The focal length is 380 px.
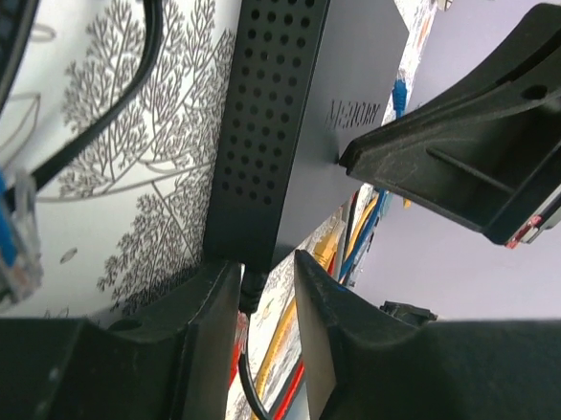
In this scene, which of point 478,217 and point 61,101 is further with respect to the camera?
point 478,217

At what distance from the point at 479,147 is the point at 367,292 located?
776mm

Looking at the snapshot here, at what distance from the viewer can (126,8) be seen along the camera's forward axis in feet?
0.226

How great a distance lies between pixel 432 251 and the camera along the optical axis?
0.797 metres

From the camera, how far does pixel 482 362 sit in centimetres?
3.2

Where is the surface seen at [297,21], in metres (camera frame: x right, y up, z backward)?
(0.004, 0.049, -0.097)

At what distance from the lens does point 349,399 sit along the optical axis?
0.055 meters

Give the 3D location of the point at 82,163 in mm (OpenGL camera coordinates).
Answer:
(-38, 9, -71)

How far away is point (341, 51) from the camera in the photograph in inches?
4.57

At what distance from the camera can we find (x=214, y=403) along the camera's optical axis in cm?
7.0

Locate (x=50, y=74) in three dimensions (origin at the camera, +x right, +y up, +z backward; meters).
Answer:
(-0.037, 0.022, -0.059)

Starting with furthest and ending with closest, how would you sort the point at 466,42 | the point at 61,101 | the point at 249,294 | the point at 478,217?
the point at 466,42 → the point at 478,217 → the point at 249,294 → the point at 61,101

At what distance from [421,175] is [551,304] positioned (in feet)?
2.426

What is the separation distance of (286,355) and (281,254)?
0.829 ft

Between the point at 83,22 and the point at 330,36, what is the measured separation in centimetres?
6.4

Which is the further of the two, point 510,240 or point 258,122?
point 510,240

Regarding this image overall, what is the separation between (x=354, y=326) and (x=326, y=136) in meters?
0.076

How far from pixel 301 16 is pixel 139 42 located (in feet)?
0.144

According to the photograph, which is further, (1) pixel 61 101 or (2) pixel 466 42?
(2) pixel 466 42

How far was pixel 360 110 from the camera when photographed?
0.549 ft

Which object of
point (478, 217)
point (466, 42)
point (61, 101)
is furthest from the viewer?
point (466, 42)

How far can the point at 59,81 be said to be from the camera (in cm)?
6.1

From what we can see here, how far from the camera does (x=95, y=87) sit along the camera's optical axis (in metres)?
0.068
